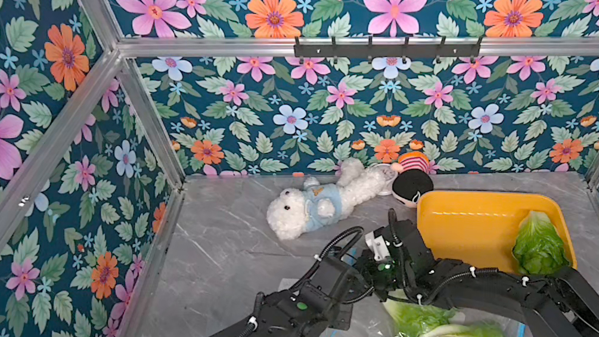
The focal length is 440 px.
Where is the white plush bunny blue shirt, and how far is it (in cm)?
(291, 213), 104.5 cm
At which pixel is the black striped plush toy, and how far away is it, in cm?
(412, 178), 113.4 cm
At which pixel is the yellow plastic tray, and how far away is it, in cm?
(475, 226), 110.8 cm
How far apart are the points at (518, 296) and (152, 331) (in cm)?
77.8
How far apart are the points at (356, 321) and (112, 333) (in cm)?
54.6
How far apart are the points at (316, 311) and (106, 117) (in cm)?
69.1
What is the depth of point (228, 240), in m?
1.099
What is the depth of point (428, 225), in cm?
110.4
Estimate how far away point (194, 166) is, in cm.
124.6
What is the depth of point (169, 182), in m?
1.245
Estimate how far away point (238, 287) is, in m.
0.996
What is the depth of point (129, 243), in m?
1.048
